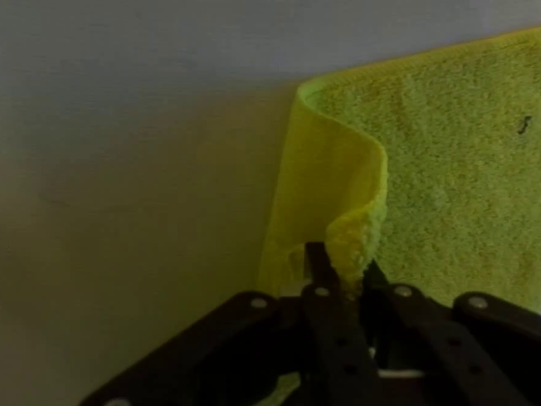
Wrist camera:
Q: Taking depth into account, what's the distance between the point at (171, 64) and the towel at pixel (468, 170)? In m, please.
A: The distance is about 0.159 metres.
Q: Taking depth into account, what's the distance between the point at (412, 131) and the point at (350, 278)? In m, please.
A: The distance is about 0.098 metres.
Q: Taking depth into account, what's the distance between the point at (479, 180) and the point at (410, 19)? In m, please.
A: The distance is about 0.094 metres.
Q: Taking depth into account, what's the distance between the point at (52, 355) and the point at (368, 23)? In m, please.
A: The distance is about 0.190 metres.
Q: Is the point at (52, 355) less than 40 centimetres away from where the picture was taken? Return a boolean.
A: True
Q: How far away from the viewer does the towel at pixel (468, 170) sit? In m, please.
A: The camera is 0.234 metres from the towel at pixel (468, 170).
